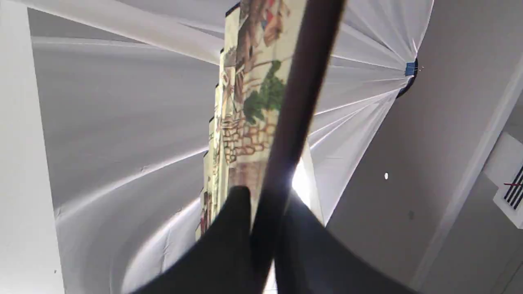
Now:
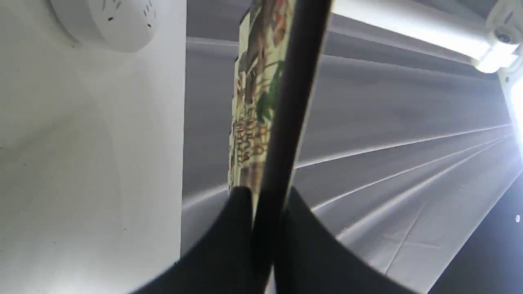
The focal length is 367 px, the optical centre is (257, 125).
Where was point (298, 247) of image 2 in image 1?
on the gripper
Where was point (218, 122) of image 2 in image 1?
[96, 122]
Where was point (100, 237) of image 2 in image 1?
out of view
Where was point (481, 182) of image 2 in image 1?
[342, 151]
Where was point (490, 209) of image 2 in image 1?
[352, 173]
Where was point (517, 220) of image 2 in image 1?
[383, 178]
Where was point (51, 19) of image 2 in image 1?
out of view
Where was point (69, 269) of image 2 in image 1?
out of view
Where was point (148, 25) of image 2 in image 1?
out of view
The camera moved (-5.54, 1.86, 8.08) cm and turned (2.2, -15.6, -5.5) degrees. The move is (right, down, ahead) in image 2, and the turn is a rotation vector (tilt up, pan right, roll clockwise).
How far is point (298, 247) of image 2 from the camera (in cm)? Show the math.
Match in image 1: it moves with the camera, so can't triangulate
Estimated depth ≈ 8.0 cm
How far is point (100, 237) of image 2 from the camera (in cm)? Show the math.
Match in image 1: out of view, so can't triangulate
Estimated depth ≈ 38.6 cm
